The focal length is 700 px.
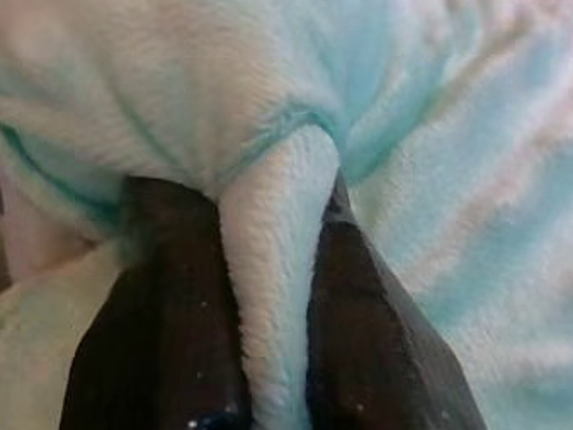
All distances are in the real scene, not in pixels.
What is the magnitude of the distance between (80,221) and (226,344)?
48 mm

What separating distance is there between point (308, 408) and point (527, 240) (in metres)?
0.061

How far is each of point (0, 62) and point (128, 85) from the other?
2.8 cm

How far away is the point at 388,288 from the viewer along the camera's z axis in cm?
6.9

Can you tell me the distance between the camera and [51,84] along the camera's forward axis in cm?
9.4

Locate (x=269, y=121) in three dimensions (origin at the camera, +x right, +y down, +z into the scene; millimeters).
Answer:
(-2, -10, 76)

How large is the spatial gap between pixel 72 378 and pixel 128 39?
0.045 m

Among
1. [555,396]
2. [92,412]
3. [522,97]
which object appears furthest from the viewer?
[522,97]

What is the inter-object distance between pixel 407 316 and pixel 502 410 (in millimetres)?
36

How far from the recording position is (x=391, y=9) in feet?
0.380

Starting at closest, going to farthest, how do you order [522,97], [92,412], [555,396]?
[92,412], [555,396], [522,97]

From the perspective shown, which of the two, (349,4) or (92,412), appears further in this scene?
(349,4)

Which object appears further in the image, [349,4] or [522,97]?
[522,97]

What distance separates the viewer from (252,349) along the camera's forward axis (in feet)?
0.217

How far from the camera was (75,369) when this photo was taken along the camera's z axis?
0.208ft

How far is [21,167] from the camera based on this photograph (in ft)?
0.343

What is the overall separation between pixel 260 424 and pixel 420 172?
0.202ft

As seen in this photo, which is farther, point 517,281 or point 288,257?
point 517,281

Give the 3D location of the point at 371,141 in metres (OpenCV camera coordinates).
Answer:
(0.013, -0.012, 0.113)

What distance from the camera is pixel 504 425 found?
95mm

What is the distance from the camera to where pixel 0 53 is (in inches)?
3.95

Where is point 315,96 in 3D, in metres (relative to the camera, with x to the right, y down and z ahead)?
(0.003, -0.014, 0.080)

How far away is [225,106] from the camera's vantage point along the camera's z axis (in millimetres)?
79
